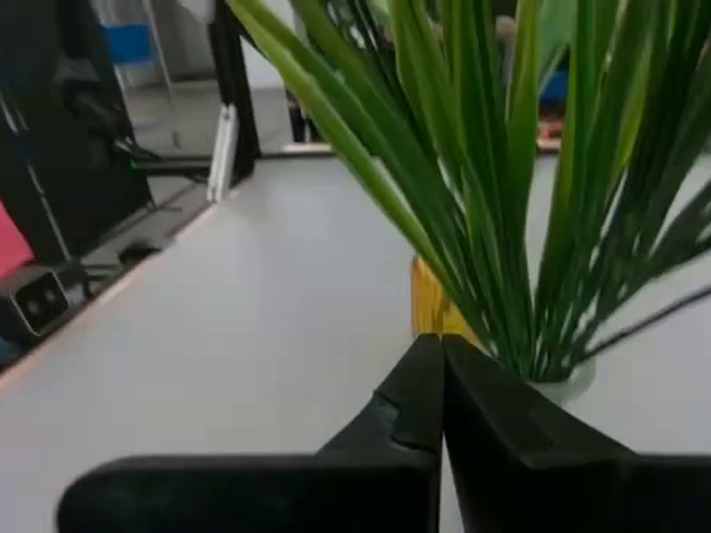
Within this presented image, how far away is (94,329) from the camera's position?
0.413 metres

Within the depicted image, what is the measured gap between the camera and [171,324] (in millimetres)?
407

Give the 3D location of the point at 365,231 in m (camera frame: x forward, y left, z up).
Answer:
(0.539, -0.012, 0.039)

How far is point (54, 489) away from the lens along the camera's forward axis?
10.68 inches

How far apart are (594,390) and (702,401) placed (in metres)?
0.063

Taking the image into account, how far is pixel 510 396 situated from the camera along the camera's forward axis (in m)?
0.070

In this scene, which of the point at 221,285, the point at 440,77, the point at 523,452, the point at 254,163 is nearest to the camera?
the point at 523,452

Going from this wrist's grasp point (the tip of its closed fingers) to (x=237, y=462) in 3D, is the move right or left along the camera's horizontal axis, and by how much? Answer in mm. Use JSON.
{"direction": "left", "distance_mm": 29}

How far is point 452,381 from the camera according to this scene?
8.2 centimetres

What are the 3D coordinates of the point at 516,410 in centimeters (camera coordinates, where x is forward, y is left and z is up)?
(6.6, -2.3, -2.1)

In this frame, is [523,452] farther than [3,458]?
No

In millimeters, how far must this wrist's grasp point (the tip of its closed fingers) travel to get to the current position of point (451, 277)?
28

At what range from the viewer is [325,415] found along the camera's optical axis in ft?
0.981

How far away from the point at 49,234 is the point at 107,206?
44.8 centimetres

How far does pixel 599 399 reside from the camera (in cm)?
28.5

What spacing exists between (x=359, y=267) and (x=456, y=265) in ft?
1.119

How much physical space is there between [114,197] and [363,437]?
320.3cm

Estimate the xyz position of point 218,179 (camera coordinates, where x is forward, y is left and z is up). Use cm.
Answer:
(70.4, 19.5, 12.4)

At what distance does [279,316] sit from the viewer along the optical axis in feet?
1.330

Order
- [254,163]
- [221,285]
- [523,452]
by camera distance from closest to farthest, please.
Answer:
1. [523,452]
2. [221,285]
3. [254,163]

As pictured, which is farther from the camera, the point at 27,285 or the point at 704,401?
the point at 27,285

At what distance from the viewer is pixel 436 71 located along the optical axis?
0.107 meters

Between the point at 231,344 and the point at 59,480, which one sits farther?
the point at 231,344

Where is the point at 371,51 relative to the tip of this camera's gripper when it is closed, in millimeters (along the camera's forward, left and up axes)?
(1, 17, 68)

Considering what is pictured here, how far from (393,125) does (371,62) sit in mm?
15

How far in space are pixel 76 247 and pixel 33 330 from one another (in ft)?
8.196

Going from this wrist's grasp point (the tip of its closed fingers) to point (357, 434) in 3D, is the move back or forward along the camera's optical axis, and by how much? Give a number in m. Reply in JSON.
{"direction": "back", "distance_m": 0.046}
